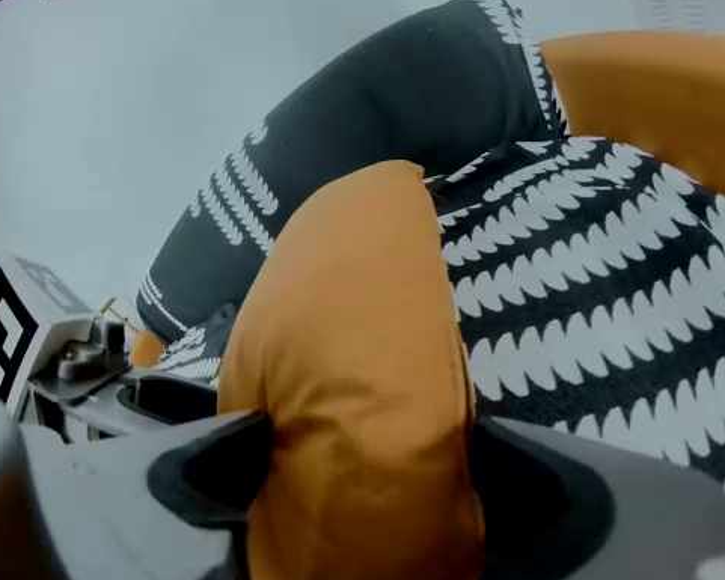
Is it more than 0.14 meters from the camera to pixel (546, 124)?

Yes.

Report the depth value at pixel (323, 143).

Along the camera's viewing axis, pixel (323, 143) is 33.9 centimeters out.

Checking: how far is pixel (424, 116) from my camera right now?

In camera coordinates, pixel (424, 116) has a depth of 29.1 centimeters.

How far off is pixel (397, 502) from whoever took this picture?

The z-distance from the camera to pixel (397, 502) is 6.2 centimeters.

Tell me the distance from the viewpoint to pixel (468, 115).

In this image, the depth of pixel (468, 115) is roughly 27.5 centimeters.

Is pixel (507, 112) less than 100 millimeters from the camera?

No.

